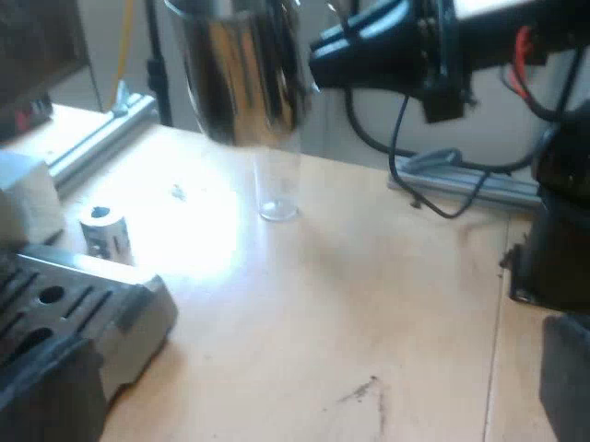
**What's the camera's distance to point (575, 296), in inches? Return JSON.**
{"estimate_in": 18.5}

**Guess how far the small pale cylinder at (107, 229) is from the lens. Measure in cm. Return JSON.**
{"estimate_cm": 51.4}

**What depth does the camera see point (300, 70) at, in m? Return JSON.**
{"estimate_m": 0.366}

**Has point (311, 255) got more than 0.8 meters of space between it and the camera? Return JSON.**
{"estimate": false}

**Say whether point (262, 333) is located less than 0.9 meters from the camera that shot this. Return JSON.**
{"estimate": true}

